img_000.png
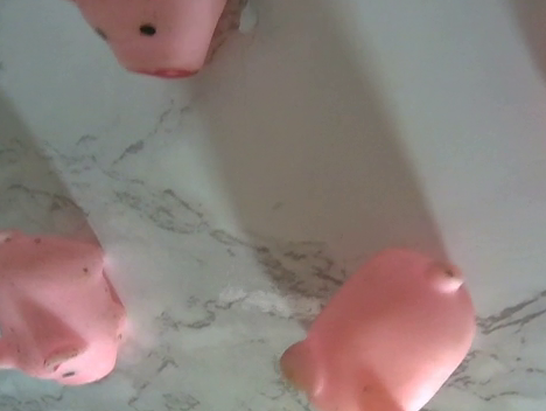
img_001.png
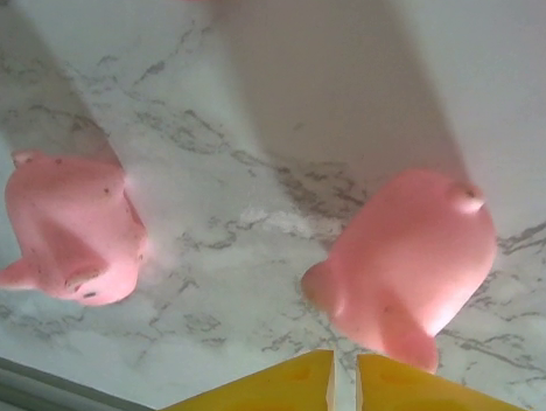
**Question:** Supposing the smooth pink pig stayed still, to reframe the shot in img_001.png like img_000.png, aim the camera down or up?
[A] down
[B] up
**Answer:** [B]

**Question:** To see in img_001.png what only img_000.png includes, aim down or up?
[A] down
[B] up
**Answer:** [B]

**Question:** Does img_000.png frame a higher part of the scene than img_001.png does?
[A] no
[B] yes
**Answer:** [B]

